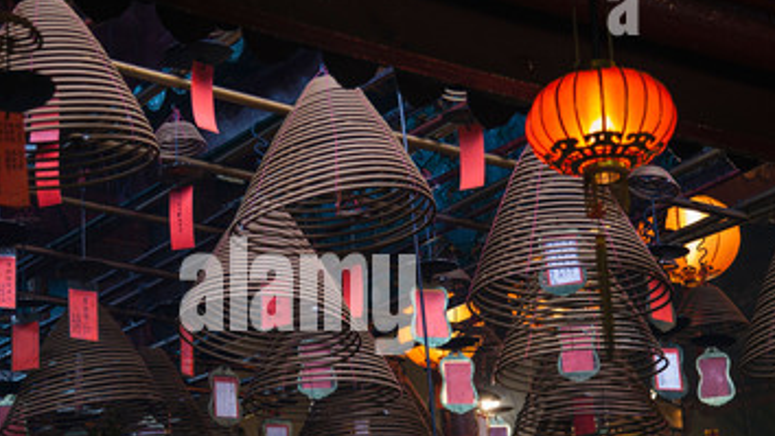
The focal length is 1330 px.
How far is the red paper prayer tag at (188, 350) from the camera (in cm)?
681.1
